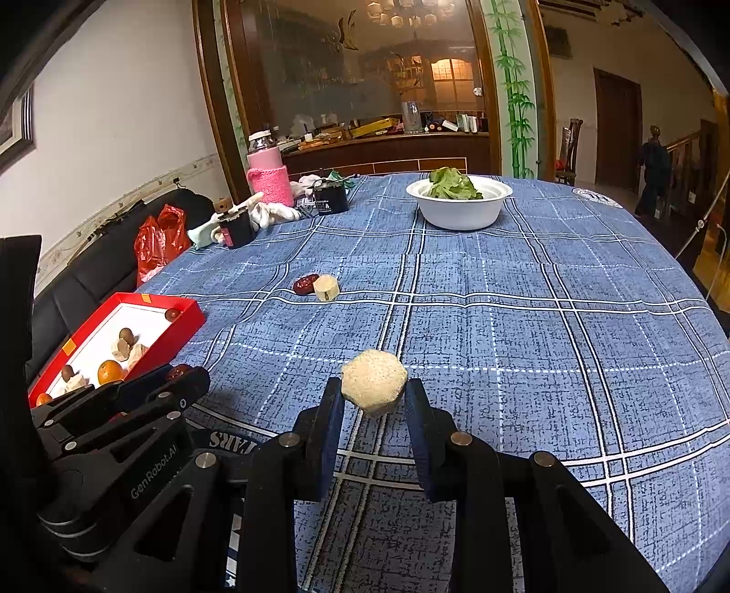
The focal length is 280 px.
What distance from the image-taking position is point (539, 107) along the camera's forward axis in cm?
81.6

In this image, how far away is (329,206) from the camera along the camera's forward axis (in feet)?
1.52

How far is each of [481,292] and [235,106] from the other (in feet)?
6.02

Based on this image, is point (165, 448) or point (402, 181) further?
point (402, 181)

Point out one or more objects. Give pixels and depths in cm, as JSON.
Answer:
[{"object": "white bowl", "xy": [459, 212], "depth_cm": 32.3}, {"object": "pink bottle", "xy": [269, 176], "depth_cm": 48.9}]

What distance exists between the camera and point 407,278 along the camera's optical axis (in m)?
0.28

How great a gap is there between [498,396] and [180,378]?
0.636ft

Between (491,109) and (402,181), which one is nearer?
(402,181)

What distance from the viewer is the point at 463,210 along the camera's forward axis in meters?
0.32

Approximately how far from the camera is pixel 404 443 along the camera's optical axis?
0.486 feet

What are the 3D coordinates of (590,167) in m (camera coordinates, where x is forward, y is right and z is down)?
(2.998, 3.458, -2.329)

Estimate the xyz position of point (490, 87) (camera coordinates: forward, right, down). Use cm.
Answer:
(77.8, 47.3, -90.6)

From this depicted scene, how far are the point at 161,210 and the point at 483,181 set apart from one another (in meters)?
1.46

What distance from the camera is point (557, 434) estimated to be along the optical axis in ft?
0.43

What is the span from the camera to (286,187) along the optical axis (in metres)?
0.53

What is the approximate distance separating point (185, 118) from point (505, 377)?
2098 mm

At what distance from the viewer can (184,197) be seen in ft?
3.80

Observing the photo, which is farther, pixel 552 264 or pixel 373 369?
pixel 552 264
